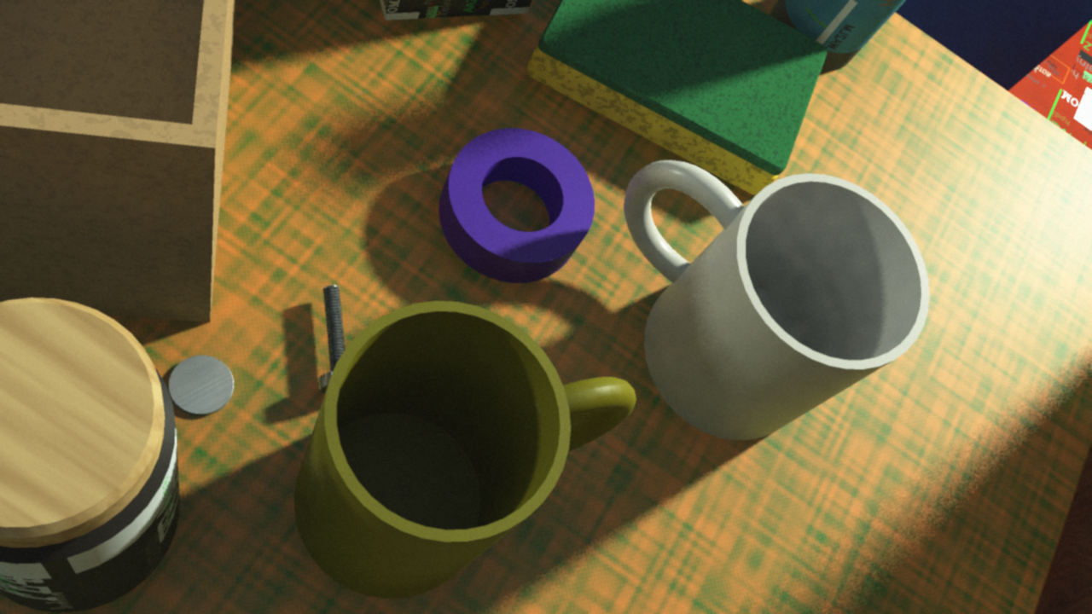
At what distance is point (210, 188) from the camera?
297mm

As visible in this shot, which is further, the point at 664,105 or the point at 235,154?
the point at 664,105

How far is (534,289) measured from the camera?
0.425m

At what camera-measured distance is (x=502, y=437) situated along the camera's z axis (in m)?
0.350

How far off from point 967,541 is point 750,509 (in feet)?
0.306

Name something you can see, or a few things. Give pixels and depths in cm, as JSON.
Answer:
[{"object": "coin", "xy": [200, 385], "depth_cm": 37.3}]

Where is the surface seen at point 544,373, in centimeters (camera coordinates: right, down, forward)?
(0.0, 1.8, 30.5)

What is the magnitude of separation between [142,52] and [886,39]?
13.24 inches

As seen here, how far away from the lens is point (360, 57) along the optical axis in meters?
0.442

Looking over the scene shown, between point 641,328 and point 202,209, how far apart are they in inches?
7.27

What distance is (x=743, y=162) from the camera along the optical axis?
0.455 m

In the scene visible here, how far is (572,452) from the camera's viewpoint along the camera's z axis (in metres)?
0.403

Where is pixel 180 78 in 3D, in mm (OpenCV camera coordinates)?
(-136, -85, 413)

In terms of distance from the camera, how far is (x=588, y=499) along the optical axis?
0.398m

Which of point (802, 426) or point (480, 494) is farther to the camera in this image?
point (802, 426)

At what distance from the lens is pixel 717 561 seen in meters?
0.403

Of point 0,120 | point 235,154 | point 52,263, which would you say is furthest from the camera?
point 235,154
